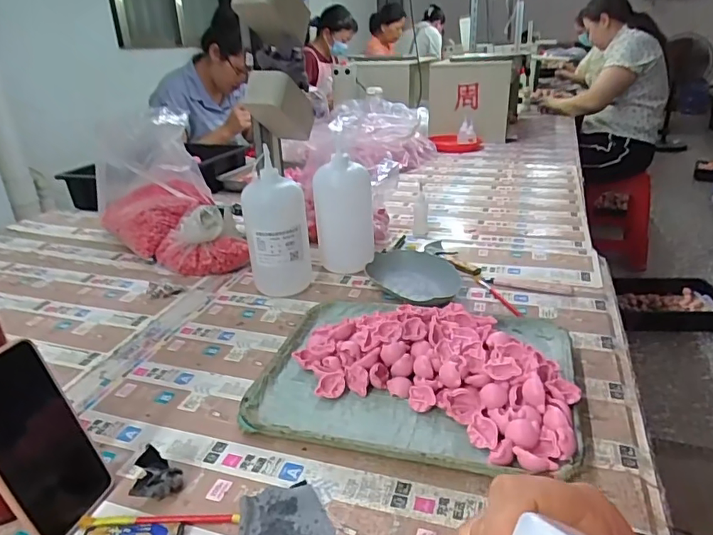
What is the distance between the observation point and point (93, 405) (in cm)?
57.5

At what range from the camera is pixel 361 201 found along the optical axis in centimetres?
81.4

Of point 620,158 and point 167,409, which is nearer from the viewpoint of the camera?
point 167,409

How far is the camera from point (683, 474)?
50.60 inches

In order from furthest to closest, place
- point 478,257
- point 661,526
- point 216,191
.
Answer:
point 216,191, point 478,257, point 661,526

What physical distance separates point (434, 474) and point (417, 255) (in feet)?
1.384

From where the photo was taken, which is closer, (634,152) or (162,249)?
(162,249)

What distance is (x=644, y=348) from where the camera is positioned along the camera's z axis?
1.738 meters

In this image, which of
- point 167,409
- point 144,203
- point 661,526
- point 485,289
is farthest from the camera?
point 144,203

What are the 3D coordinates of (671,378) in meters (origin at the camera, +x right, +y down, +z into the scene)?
(1.003, 0.352, 1.598)

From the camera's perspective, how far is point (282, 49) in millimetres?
900

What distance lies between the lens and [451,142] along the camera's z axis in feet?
5.571

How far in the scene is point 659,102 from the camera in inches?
74.75

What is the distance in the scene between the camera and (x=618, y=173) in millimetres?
2081

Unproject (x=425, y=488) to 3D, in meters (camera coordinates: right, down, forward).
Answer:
(0.062, 0.197, 0.447)

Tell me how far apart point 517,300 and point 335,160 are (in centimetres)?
34.0

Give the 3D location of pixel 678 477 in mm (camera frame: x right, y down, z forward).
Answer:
(819, 535, 1278)

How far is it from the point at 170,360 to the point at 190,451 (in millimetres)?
172

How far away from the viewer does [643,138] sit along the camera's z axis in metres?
1.986

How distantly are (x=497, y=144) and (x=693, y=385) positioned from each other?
97.2 cm

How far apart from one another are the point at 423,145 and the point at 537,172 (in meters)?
0.362

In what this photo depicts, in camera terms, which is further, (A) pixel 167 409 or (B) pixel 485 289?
(B) pixel 485 289

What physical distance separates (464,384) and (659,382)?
4.470ft
